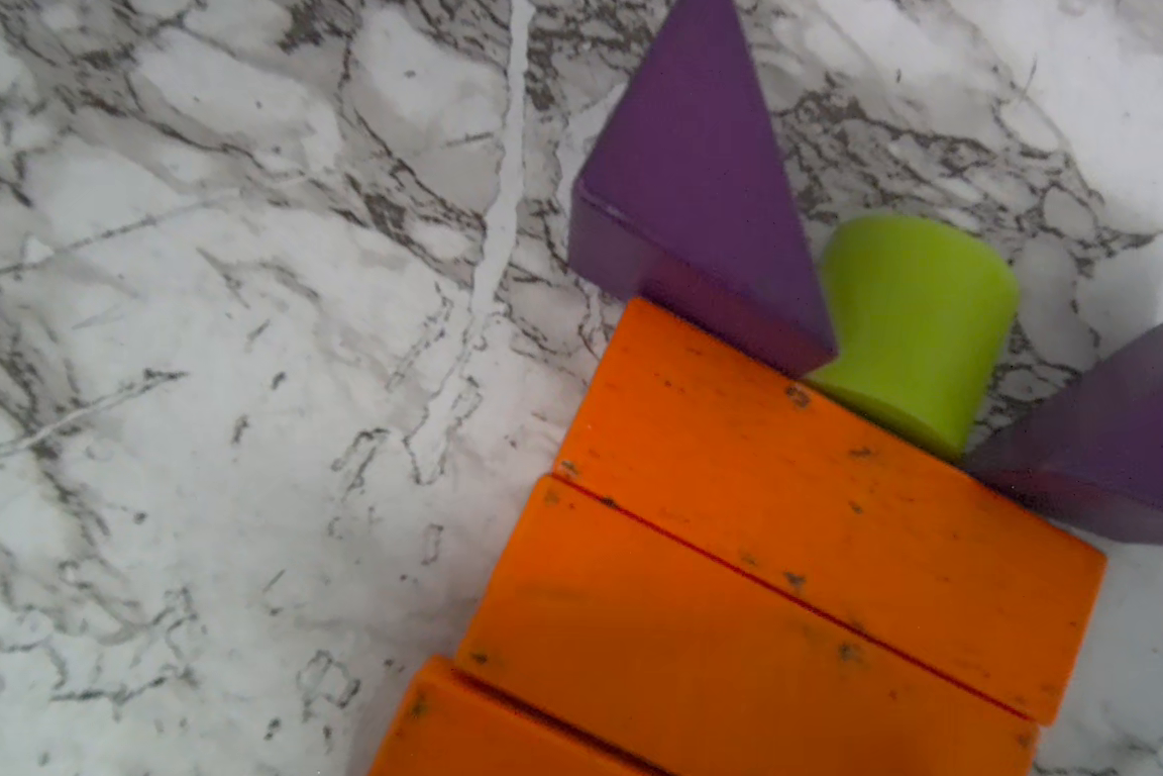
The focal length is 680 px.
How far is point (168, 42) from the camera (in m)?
0.11
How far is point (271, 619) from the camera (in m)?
0.11
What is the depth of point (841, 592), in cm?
10.6
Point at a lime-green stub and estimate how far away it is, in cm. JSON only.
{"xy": [915, 325], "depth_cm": 10.9}
